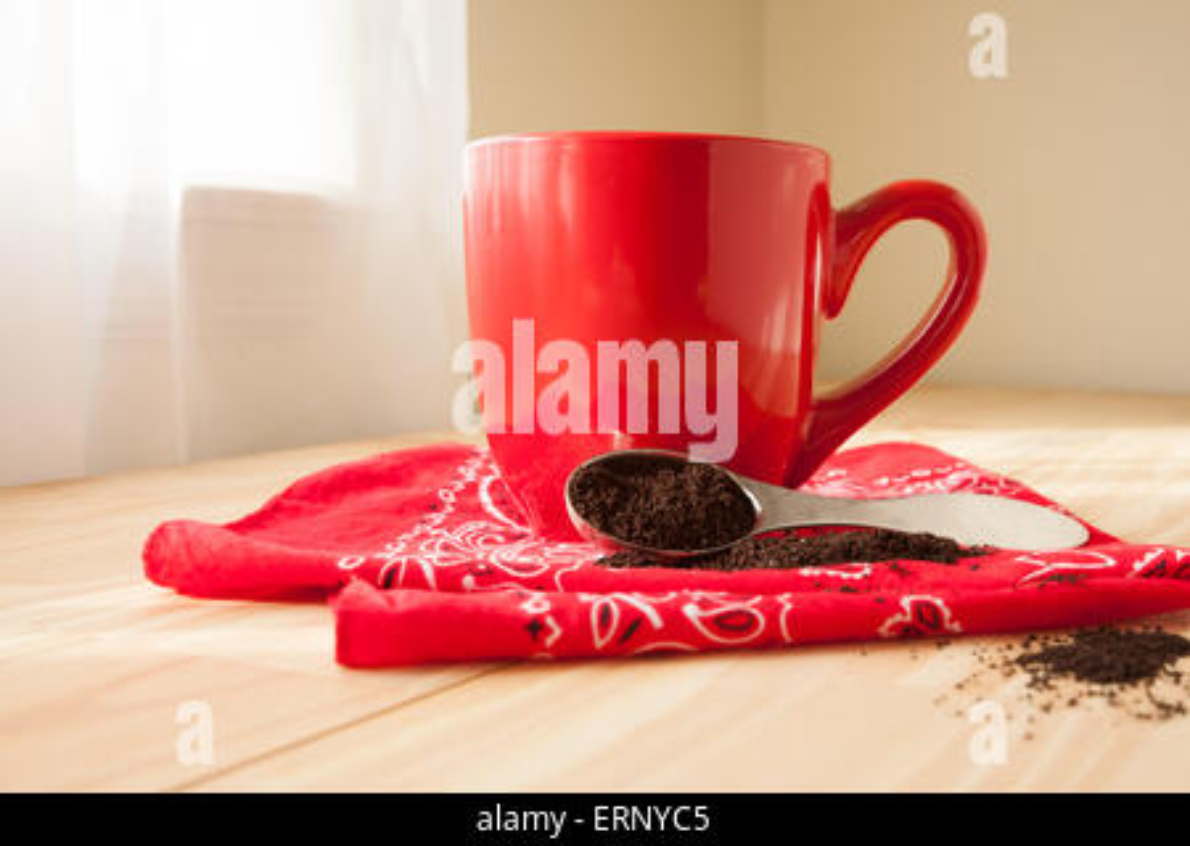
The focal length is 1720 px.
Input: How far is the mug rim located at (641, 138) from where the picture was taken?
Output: The z-distance from the camera to the mug rim located at (641, 138) is 41.4 centimeters.
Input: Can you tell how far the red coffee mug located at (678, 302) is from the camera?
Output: Seen from the camera, the red coffee mug located at (678, 302) lies at a depth of 41.8 centimeters.
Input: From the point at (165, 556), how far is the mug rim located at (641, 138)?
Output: Going straight from the point at (165, 556) to the mug rim located at (641, 138) covers 14.9 centimeters.
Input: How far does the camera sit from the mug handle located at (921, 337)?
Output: The mug handle located at (921, 337) is at a depth of 47.0 centimeters.
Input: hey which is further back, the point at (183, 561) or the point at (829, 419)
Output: Of the point at (183, 561) and the point at (829, 419), the one sitting further away is the point at (829, 419).
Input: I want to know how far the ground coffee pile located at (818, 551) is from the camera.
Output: The depth of the ground coffee pile located at (818, 551) is 40.2 centimeters.
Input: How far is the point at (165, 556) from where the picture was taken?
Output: The picture puts the point at (165, 556) at a depth of 40.0 centimeters.
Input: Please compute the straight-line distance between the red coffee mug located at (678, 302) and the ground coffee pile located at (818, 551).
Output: As the crow flies, the red coffee mug located at (678, 302) to the ground coffee pile located at (818, 551) is 6.9 centimeters.
